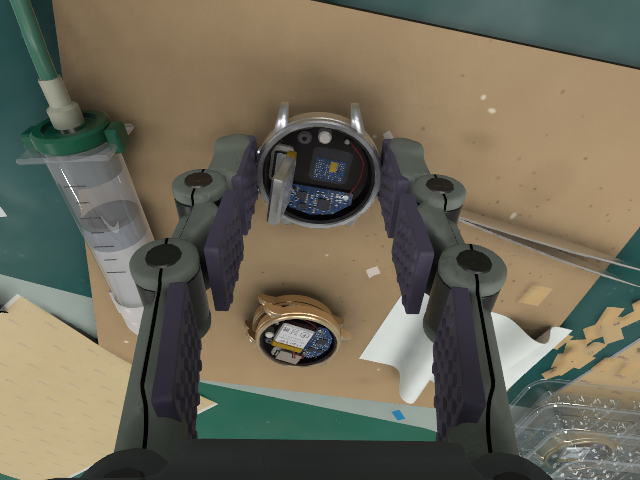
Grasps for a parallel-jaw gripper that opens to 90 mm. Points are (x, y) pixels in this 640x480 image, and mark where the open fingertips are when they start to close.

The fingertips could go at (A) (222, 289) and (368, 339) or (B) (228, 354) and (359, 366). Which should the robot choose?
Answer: A

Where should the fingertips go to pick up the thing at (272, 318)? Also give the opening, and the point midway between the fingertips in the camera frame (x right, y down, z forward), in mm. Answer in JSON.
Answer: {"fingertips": [[223, 313], [370, 319]], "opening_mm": 79, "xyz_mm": [-12, 41, 230]}

